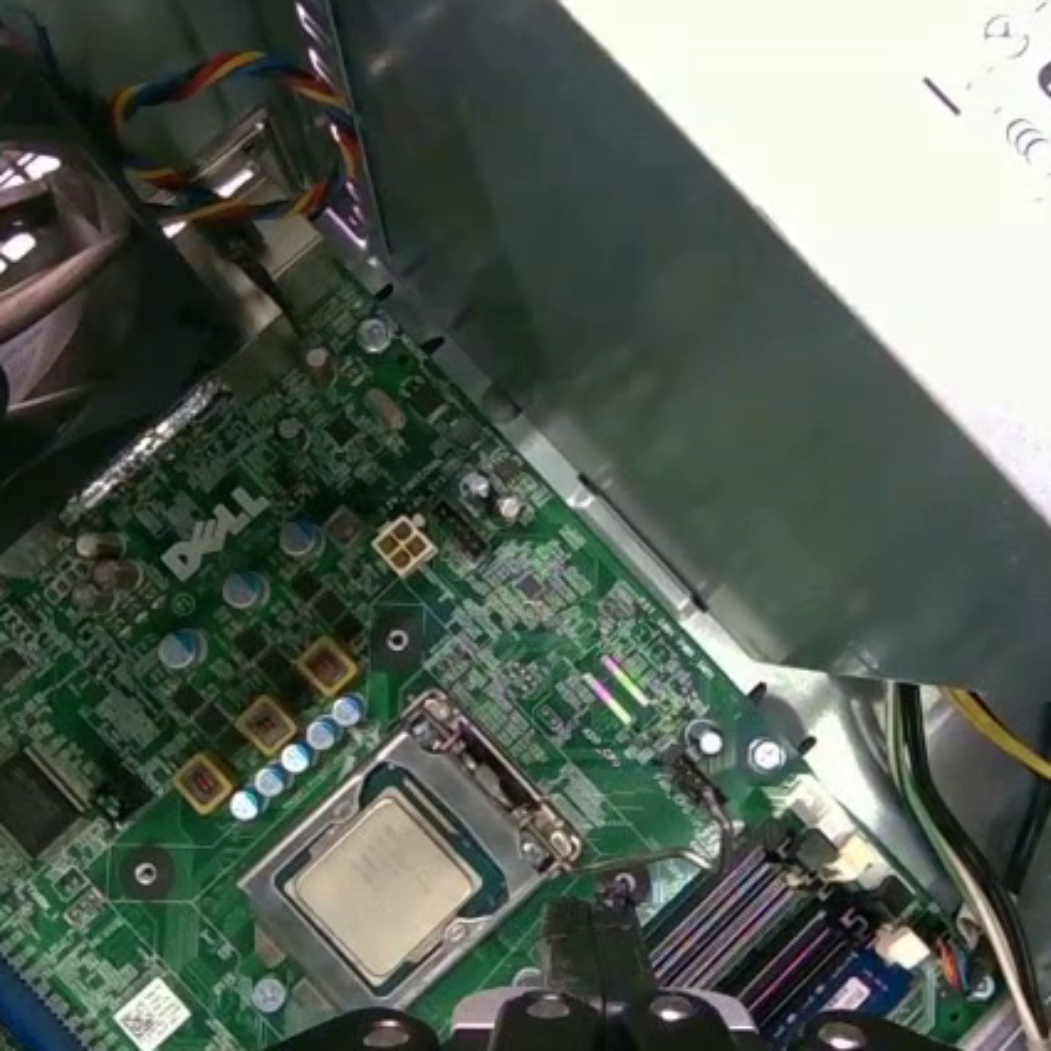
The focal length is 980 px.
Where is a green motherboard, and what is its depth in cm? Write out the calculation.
Pixel: (337, 555)
Edge pixels: (23, 979), (585, 525)
Size in the image = √((585 - 23)² + (979 - 525)²) = 722 px
Real size ≈ 16.0 cm
Depth = focal length · real size / size in the image = 980 · 16.0 / 722 = 21.7 cm
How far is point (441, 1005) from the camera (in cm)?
21.5
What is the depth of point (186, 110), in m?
0.170
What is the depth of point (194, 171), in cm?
18.6
